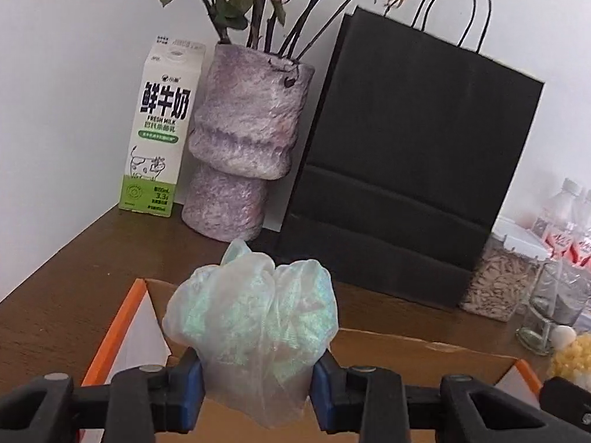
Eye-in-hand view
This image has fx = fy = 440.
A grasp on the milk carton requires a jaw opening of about 2.8 inches.
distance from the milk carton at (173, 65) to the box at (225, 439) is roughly 16.6 inches
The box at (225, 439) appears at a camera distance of 10.9 inches.
